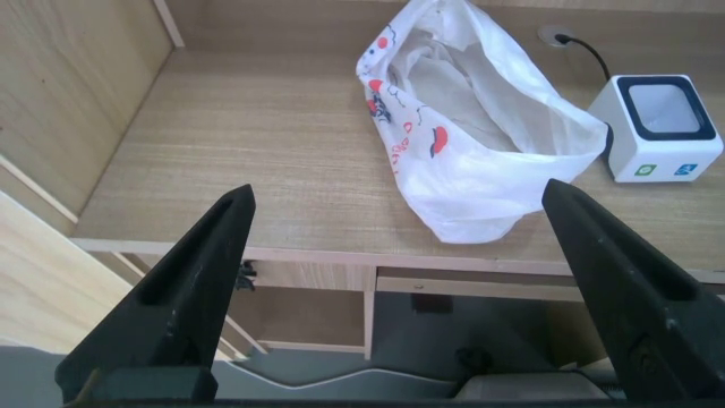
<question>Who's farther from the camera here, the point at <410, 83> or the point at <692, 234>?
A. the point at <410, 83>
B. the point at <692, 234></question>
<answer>A</answer>
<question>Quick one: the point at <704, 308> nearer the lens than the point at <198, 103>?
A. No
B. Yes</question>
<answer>B</answer>
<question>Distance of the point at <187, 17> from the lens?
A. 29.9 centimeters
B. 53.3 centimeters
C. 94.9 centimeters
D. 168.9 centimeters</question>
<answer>B</answer>
